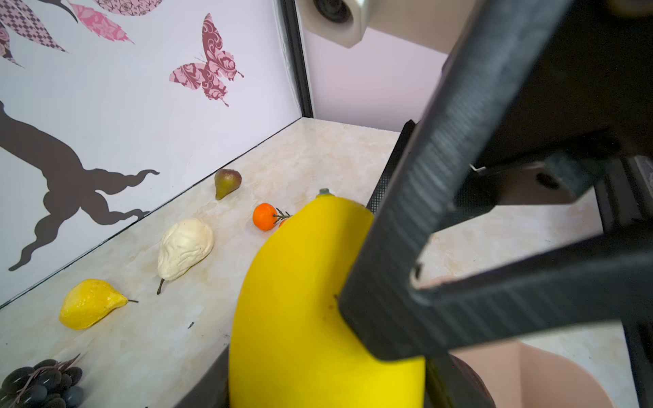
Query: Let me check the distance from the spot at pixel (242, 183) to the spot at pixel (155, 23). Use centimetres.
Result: approximately 33.9 centimetres
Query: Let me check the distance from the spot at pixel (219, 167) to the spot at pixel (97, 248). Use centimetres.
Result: approximately 29.0 centimetres
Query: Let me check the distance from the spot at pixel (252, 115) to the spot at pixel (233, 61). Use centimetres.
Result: approximately 13.5 centimetres
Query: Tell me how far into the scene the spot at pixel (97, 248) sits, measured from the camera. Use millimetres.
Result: approximately 419 millimetres
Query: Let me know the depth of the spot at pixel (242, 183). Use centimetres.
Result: approximately 52.2 centimetres
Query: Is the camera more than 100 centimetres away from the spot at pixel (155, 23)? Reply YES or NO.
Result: NO
